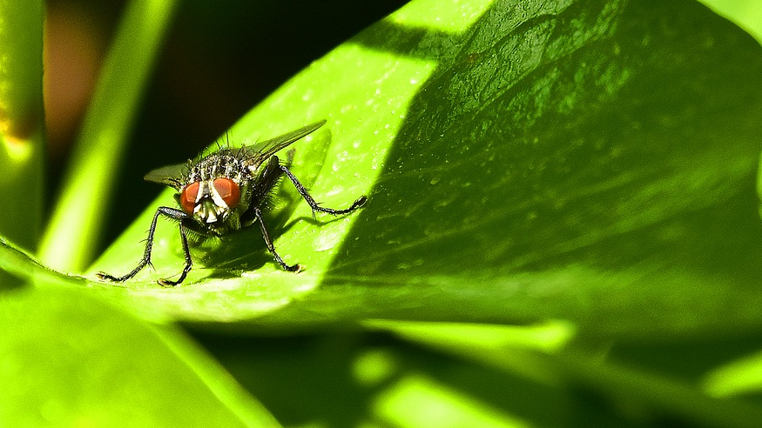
The camera depth at the fly is 0.088 m.
Edge to edge, the fly spans 0.008 m.
